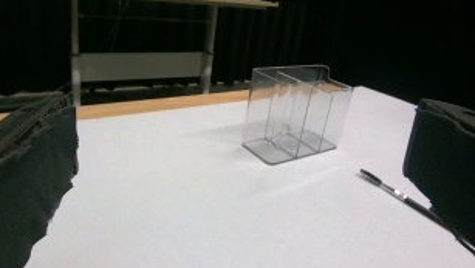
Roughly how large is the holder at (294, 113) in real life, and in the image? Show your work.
Actual size ≈ 12.1 cm
Edges: (297, 65), (297, 158)
Size in pixels = 158 − 65 = 93 px
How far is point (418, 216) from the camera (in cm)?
33.5
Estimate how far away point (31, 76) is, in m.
2.069
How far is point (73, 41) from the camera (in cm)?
159.7
